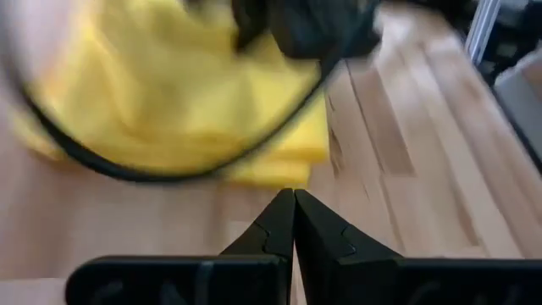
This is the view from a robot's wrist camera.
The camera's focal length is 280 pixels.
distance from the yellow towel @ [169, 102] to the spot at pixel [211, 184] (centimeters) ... 6
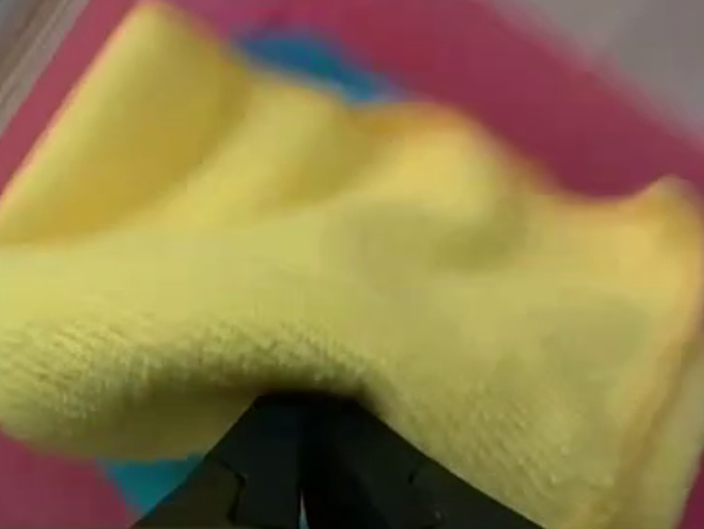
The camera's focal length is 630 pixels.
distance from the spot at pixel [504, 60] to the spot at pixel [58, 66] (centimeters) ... 16
